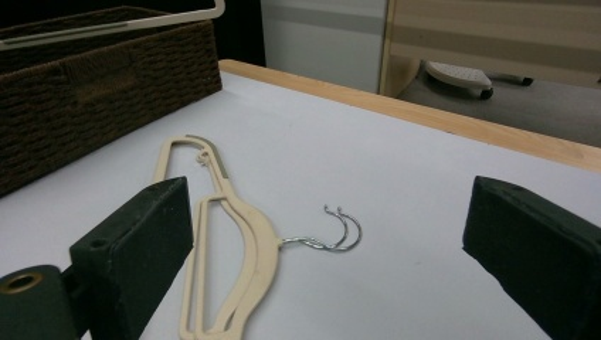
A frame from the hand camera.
### What's the range from the camera to the twin hooks at column 340, row 230?
11.8 in

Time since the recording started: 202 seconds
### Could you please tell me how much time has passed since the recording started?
202 seconds have passed since the recording started.

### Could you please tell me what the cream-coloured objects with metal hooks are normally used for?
Hanging up clothes

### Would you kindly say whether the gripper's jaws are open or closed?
Open

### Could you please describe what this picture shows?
Between the dark jaws of a gripper, cream hangers with metal hooks lie on a white table with a wooden edge, near a brown woven basket that has another cream item across its top.

